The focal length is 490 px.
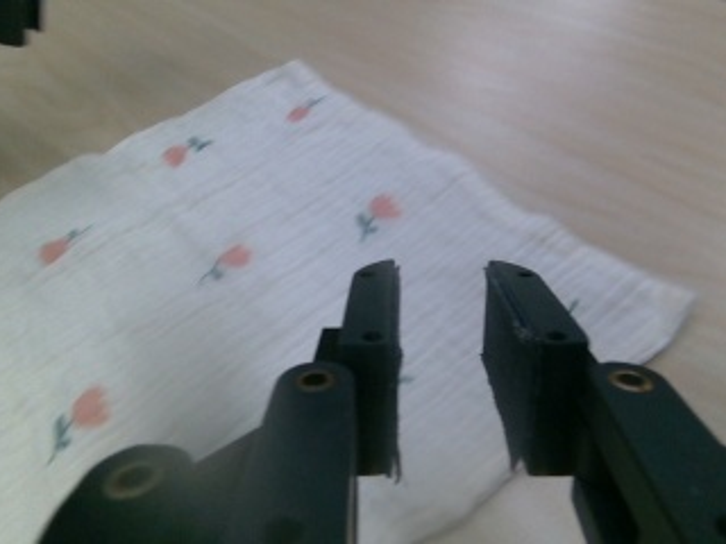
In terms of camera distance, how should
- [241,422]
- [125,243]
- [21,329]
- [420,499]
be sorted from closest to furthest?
[420,499], [241,422], [21,329], [125,243]

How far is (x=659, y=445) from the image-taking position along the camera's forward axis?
0.05m

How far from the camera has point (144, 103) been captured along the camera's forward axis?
0.33m

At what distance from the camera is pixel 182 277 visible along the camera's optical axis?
0.781 feet

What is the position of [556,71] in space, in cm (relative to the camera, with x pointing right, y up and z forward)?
(12.0, 12.4, 29.4)

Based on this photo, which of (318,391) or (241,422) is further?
(241,422)

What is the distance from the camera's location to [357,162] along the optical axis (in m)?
0.27

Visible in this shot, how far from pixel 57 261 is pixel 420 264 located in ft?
0.59

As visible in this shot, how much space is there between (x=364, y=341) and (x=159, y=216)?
22.1 cm

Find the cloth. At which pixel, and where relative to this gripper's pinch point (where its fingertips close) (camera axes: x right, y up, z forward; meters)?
(200, 227), offset (-0.099, 0.029, 0.145)

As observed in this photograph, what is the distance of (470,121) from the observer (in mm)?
278

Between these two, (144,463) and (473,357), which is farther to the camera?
(473,357)

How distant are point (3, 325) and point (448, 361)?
0.20 m

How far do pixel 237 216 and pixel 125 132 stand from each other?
118 millimetres

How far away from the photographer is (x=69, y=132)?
0.33 m

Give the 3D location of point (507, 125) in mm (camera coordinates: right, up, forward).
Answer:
(81, 82, 271)

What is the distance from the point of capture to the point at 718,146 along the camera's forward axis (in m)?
0.24

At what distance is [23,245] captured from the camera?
26.7 centimetres
